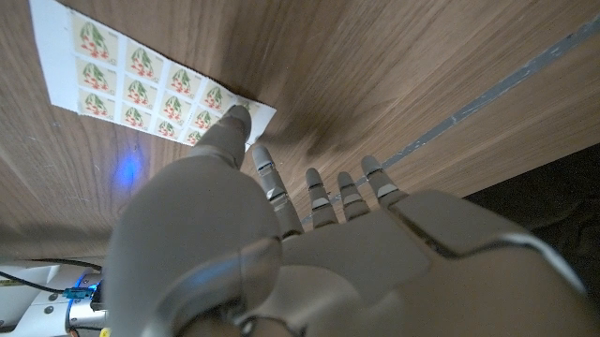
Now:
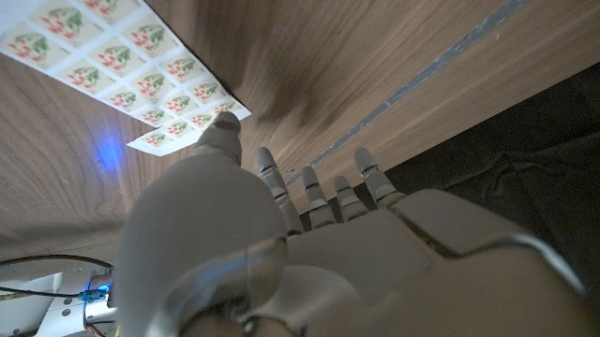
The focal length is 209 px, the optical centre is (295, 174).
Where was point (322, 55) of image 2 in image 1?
[399, 39]
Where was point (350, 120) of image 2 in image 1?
[407, 135]
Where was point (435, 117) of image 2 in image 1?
[502, 146]
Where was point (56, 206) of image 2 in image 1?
[85, 197]
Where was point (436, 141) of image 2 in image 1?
[494, 180]
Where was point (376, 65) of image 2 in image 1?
[456, 61]
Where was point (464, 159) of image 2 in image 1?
[532, 204]
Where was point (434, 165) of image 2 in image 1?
[491, 208]
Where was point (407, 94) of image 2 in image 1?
[480, 108]
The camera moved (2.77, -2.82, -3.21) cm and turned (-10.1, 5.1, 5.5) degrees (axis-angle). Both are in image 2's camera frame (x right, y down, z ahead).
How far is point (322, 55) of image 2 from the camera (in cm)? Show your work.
Match in image 1: (399, 39)
Lens distortion: small, but non-square pixels can throw off triangulation
Estimated depth ≈ 15.8 cm
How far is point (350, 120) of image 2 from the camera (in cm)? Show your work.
Match in image 1: (407, 135)
Lens distortion: small
With the camera's turn undone = (407, 135) rotated by (10.1, -5.1, -5.5) degrees = (383, 88)
Parallax in x = 383 - 350 = 33 px
Pixels from centre = 383 - 295 = 88 px
Depth = (focal length · move right - pixels from centre · move ahead) / parallax = (209 · 2.77 - 88 · (-3.21)) / 33 = (578.93 - (-282.48)) / 33 = 861.41 / 33 = 26.1 cm
